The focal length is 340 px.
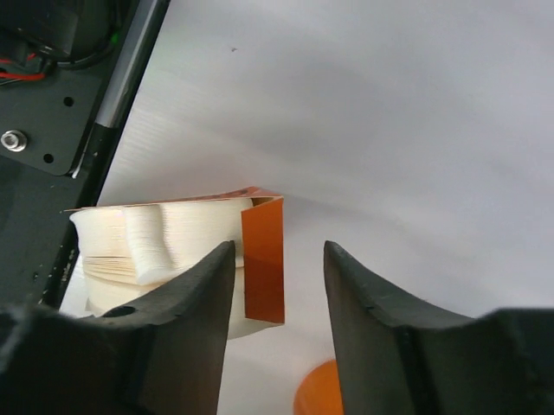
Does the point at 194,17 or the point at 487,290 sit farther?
the point at 487,290

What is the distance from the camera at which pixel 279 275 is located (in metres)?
0.145

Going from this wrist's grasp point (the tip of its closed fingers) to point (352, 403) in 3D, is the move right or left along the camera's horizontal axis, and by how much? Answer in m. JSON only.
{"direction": "right", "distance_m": 0.022}

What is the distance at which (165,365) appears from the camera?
6.5cm

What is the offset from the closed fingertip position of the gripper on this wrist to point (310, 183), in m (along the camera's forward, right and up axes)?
(0.117, 0.024, 0.037)

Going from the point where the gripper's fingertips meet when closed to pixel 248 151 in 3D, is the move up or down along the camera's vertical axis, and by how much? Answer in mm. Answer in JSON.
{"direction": "up", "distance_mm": 60}

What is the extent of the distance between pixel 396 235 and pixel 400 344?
0.799ft

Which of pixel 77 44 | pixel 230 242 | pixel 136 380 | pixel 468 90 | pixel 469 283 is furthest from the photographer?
pixel 469 283

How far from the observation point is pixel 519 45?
0.271 m

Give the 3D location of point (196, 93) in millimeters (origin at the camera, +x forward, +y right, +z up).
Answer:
(240, -60, 83)

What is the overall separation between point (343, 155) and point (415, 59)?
9.3 centimetres

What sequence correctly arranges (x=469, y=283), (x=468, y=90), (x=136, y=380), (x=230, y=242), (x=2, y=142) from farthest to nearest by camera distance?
(x=469, y=283), (x=468, y=90), (x=2, y=142), (x=230, y=242), (x=136, y=380)

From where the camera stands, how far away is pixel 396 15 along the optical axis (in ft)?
0.823

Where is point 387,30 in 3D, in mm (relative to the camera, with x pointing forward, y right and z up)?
(252, 80, 135)

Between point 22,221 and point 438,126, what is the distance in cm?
32.2

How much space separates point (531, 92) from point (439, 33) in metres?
0.098

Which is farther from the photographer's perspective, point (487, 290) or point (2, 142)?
point (487, 290)

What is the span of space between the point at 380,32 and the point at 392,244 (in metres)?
0.168

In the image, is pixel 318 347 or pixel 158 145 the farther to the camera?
pixel 318 347

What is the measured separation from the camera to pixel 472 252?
11.96 inches

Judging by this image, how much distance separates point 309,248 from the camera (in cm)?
27.7

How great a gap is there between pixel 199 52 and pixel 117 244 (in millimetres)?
148

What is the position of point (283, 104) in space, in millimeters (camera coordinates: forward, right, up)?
(251, 2, 78)

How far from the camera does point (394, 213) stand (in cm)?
28.3

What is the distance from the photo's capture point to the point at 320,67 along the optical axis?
250 millimetres

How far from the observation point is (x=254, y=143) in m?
0.254

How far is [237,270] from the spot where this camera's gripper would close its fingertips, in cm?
2.1
